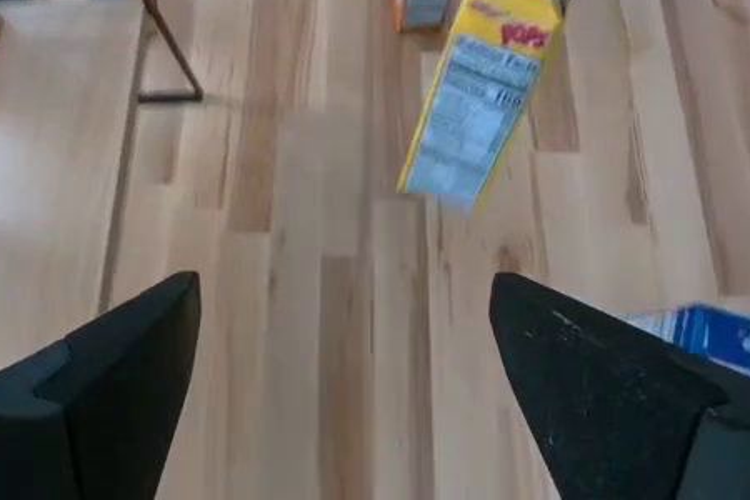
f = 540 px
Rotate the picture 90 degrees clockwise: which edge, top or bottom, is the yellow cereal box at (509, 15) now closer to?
bottom
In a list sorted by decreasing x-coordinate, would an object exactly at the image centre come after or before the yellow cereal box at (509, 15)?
after
